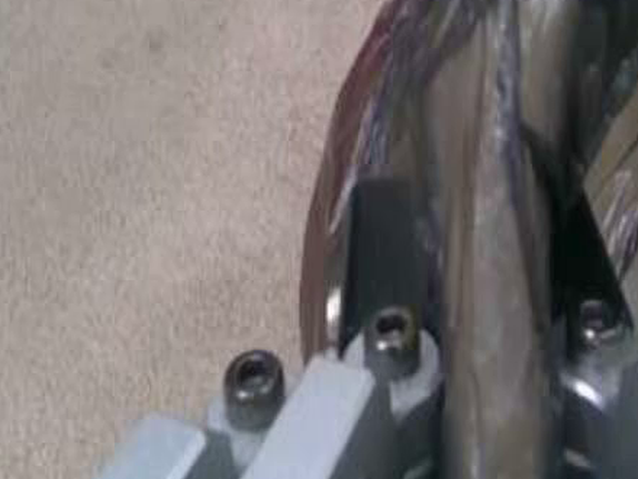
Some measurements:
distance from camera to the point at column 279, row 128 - 37.4 cm
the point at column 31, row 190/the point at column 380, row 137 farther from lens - the point at column 31, row 190
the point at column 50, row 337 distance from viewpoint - 32.4 cm
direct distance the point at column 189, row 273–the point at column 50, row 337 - 6.2 cm
